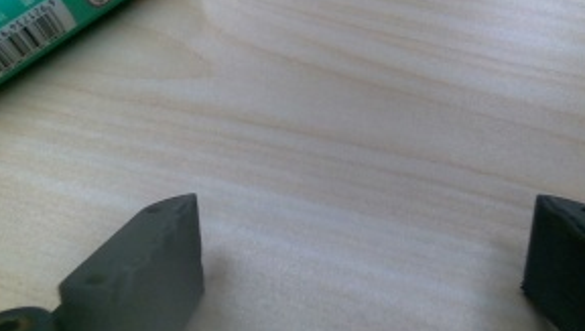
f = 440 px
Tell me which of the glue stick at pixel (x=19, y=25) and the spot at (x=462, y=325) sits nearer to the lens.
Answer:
the spot at (x=462, y=325)
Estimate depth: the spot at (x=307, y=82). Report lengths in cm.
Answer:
about 13.7 centimeters
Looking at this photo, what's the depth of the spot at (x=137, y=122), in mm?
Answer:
about 133 millimeters
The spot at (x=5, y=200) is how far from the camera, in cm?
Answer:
about 12.2 centimeters
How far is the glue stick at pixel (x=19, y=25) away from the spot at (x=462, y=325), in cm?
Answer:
about 14.1 centimeters
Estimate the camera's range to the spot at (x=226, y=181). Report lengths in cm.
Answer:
about 12.1 centimeters
